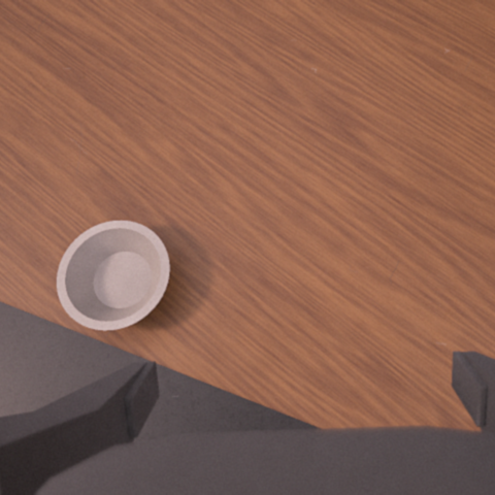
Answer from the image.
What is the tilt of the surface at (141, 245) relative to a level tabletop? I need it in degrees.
approx. 53°

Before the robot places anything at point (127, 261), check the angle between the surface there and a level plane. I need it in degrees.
approx. 0°

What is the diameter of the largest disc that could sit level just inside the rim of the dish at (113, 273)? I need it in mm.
approx. 49 mm

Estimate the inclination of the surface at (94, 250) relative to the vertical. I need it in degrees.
approx. 36°

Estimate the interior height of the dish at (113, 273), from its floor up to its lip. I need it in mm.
approx. 12 mm

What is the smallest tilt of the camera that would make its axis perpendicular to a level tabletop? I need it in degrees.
approx. 20°

